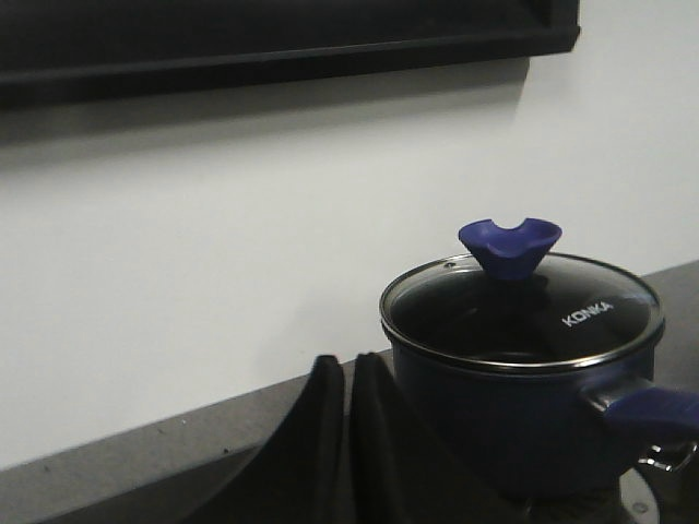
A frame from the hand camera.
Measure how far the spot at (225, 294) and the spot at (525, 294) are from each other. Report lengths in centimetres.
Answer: 31.2
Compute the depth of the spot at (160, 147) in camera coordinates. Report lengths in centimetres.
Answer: 48.5
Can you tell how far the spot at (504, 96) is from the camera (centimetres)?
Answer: 59.2
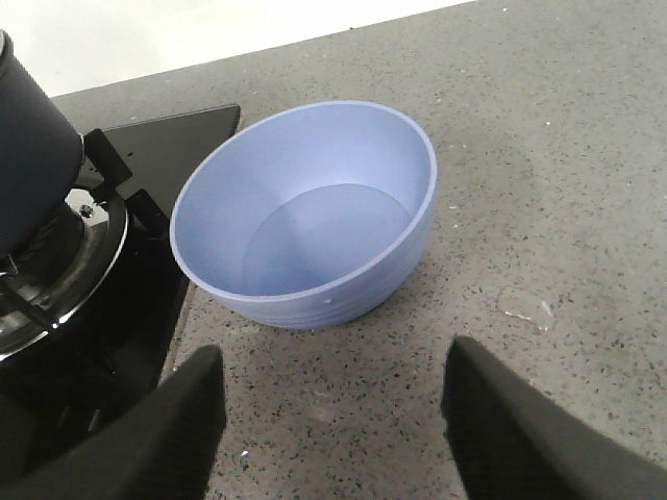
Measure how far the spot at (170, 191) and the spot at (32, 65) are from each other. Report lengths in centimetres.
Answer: 30.6
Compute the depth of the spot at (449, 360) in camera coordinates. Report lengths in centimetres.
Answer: 11.1
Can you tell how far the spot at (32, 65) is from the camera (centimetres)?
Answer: 58.2
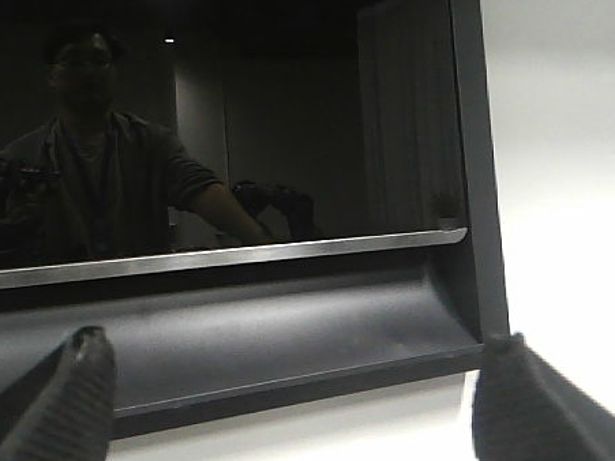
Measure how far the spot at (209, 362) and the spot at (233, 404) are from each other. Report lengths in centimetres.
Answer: 3.8
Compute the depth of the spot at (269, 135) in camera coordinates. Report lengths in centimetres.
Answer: 58.7
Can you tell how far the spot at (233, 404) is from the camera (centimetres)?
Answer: 53.0
